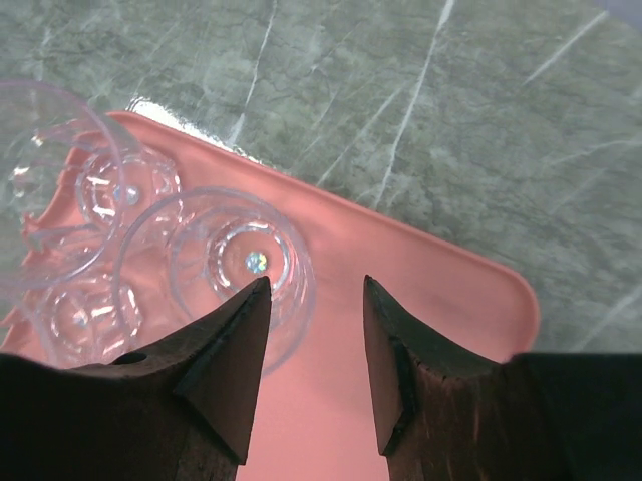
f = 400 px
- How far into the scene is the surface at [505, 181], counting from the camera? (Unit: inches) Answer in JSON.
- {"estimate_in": 9.8}
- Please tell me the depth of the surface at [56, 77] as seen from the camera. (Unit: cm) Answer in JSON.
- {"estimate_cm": 24.5}
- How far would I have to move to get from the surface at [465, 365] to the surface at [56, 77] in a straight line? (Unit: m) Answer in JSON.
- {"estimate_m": 0.290}
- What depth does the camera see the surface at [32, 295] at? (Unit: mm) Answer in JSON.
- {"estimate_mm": 253}
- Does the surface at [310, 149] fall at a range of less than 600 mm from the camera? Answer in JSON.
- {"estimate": true}
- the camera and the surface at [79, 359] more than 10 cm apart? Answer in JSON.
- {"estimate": true}
